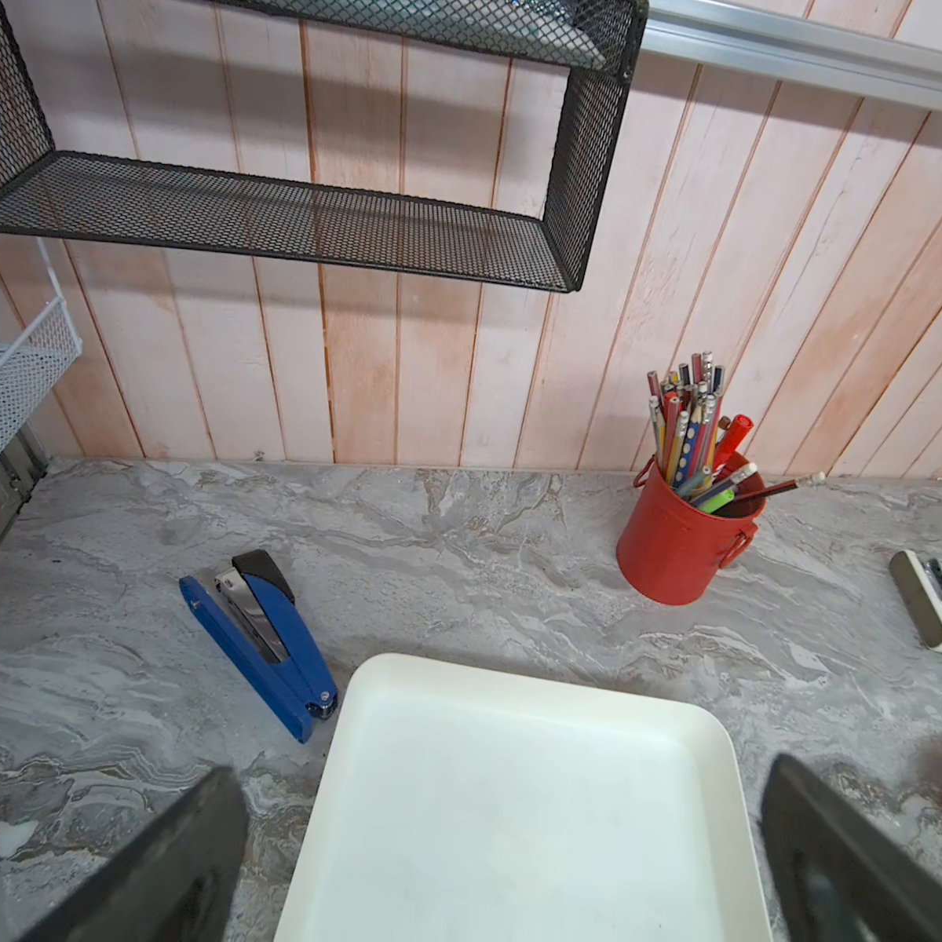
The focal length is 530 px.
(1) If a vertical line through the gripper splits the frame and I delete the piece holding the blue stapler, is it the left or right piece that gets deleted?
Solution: Left
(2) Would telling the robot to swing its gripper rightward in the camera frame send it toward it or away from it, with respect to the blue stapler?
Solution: Away from it
